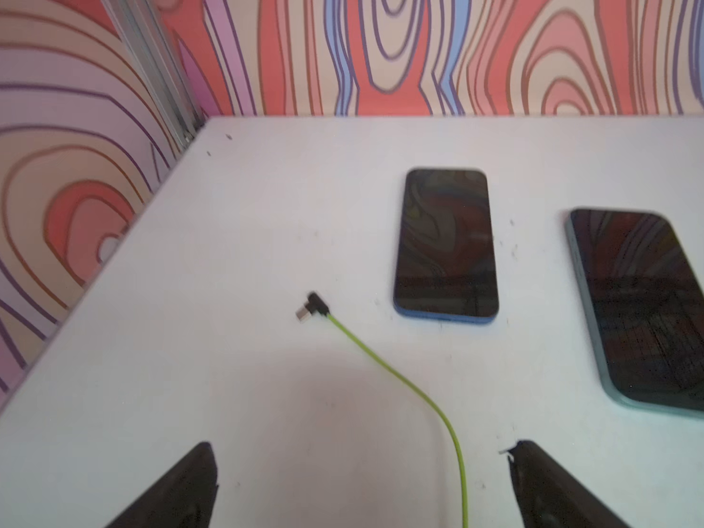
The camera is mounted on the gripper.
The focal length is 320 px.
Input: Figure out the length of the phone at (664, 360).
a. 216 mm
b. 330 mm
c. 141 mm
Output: c. 141 mm
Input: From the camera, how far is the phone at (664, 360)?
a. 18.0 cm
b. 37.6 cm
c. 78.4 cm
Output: a. 18.0 cm
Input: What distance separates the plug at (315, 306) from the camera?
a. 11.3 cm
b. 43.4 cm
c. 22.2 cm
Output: c. 22.2 cm
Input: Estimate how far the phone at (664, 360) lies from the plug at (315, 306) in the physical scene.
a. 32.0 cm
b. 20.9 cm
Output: b. 20.9 cm
